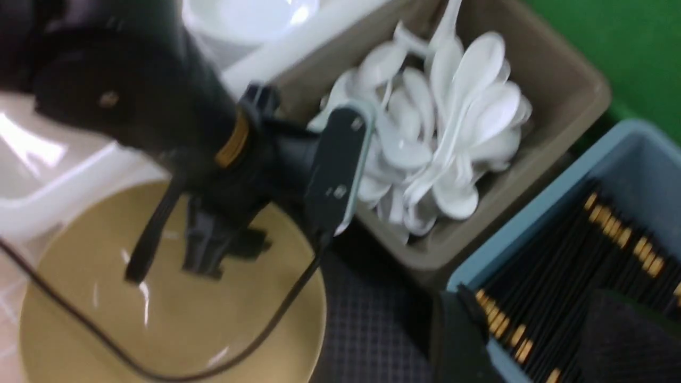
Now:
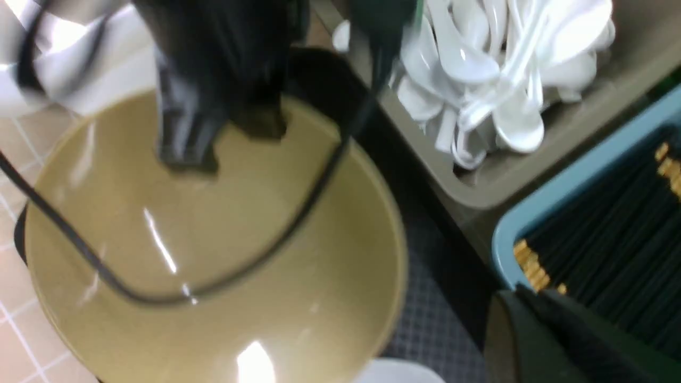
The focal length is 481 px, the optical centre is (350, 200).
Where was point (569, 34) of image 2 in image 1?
[487, 117]
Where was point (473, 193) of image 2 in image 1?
[425, 257]
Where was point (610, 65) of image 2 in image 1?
[533, 134]
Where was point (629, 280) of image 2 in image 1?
[578, 317]
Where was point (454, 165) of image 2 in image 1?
[409, 233]
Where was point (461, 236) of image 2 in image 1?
[424, 296]
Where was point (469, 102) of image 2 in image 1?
[411, 182]
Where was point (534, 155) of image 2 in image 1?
[472, 219]
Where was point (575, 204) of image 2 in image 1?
[521, 255]
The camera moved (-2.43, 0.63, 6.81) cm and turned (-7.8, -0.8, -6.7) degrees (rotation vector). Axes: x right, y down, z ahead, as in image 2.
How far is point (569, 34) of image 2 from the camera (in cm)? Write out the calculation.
Match in image 1: (487, 117)
Lens distortion: small
With the camera's turn undone = (487, 117) rotated by (7.8, 0.8, 6.7) degrees = (512, 65)
Shift in x = 512 − 569 = -57 px
Pixels from centre = 512 − 350 = 162 px
Depth = (focal length × move right − pixels from centre × move ahead) ÷ shift = (481 × (-2.43) − 162 × 6.81) ÷ (-57) = (-1168.83 − 1103.22) ÷ (-57) = -2272.05 ÷ (-57) = 39.9 cm
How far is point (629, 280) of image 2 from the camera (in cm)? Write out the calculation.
Match in image 1: (578, 317)
Lens distortion: small
With the camera's turn undone = (578, 317) rotated by (7.8, 0.8, 6.7) degrees = (569, 276)
Shift in x = 569 − 629 = -60 px
Pixels from centre = 569 − 350 = 219 px
Depth = (focal length × move right − pixels from centre × move ahead) ÷ shift = (481 × (-2.43) − 219 × 6.81) ÷ (-60) = (-1168.83 − 1491.39) ÷ (-60) = -2660.22 ÷ (-60) = 44.3 cm
